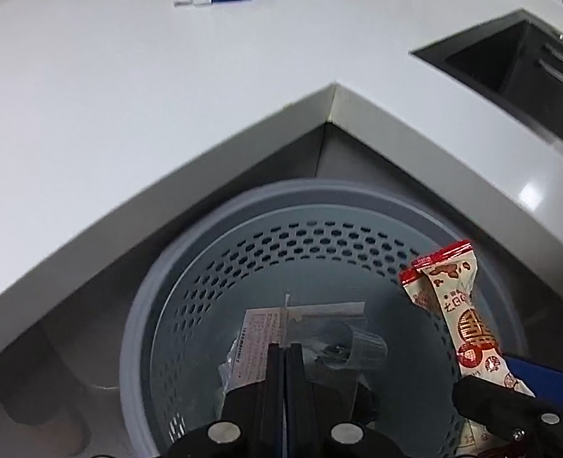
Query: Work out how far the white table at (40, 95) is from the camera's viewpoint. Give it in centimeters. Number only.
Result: 23.8
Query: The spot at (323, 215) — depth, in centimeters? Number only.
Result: 30.3
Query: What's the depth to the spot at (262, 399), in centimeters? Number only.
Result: 9.2
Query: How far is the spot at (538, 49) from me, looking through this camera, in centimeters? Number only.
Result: 48.9
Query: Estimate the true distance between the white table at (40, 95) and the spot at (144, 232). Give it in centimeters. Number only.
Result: 14.6
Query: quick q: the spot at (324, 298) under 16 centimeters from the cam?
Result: No
